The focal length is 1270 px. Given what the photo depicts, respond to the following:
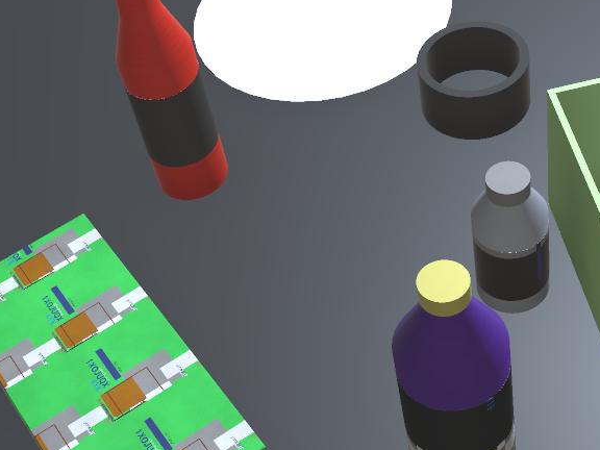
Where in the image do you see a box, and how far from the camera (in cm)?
(117, 400), 83.9 cm

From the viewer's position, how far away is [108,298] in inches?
35.37

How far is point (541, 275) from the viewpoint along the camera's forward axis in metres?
0.904

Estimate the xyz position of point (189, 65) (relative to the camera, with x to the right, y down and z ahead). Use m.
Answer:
(-0.084, -0.121, 0.961)

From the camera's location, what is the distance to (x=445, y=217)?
99.5 centimetres

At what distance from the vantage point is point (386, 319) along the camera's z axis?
940mm

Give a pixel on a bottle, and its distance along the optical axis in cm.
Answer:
(455,390), 72.8 cm

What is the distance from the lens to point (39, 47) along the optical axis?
3.978 ft

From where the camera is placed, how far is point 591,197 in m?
0.835

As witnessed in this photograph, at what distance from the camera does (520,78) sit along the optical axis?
1.016 meters

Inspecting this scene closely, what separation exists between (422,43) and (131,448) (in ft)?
1.559

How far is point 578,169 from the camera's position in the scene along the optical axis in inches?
33.60

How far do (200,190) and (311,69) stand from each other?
164 mm

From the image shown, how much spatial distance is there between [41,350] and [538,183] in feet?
1.330

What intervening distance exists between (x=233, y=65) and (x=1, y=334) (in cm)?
36.0

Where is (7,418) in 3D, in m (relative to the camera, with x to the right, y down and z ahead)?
(-0.216, 0.143, 0.934)
